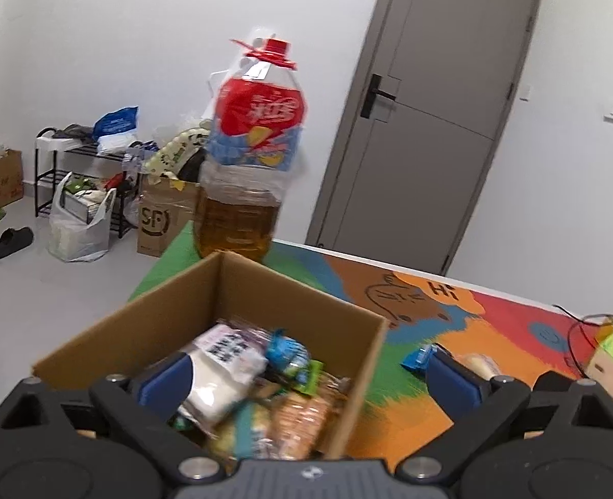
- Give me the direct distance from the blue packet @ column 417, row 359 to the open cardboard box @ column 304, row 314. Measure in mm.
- Roughly 165 millimeters
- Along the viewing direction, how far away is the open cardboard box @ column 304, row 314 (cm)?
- Roughly 30.8 centimeters
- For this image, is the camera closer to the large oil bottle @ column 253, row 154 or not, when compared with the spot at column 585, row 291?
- Yes
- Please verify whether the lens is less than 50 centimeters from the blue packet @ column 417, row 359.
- Yes
